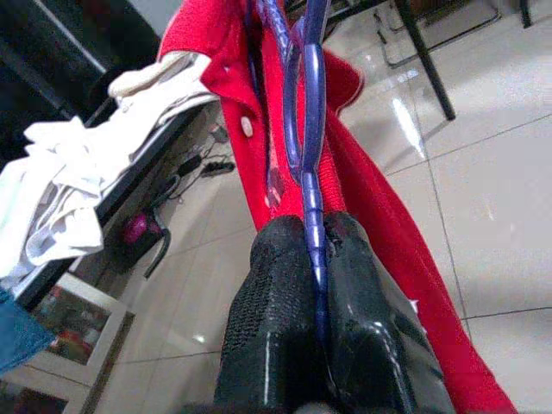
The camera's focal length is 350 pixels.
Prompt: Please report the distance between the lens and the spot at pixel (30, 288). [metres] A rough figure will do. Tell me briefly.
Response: From where the picture was taken, the spot at pixel (30, 288) is about 0.47 m away.

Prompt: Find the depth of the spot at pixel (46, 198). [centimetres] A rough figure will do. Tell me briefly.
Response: In camera coordinates, the spot at pixel (46, 198) has a depth of 50 cm.

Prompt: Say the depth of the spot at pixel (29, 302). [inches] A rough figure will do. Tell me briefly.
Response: The estimated depth of the spot at pixel (29, 302) from the camera is 19 in.

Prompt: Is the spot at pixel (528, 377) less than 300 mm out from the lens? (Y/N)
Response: N.

